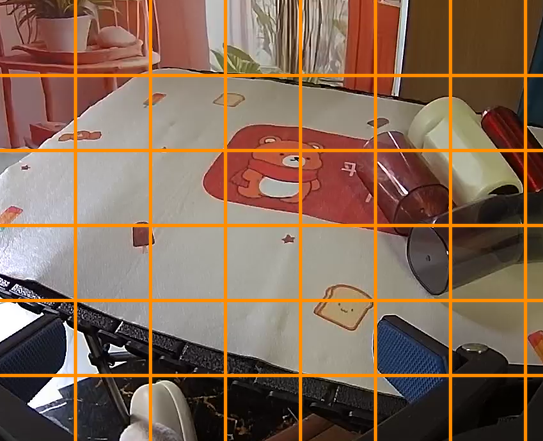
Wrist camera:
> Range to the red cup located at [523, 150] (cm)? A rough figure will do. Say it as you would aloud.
fifty centimetres
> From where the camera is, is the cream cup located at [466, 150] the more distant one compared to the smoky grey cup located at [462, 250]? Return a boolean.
true
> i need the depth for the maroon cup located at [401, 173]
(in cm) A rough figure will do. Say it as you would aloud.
forty-four centimetres
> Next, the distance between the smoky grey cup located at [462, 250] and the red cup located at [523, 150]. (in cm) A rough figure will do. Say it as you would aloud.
twenty-two centimetres
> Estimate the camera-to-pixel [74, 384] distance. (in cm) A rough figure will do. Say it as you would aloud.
eighty-five centimetres
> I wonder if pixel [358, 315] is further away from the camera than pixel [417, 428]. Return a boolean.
true
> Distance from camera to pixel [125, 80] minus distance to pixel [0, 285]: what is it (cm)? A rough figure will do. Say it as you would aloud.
fifty-nine centimetres
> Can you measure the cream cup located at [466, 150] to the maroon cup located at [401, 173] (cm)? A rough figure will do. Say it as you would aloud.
eight centimetres
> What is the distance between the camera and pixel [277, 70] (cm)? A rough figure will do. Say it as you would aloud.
ninety-three centimetres
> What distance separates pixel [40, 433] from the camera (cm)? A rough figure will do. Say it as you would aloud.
six centimetres
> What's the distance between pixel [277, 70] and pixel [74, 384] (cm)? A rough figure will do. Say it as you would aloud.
seventy-five centimetres
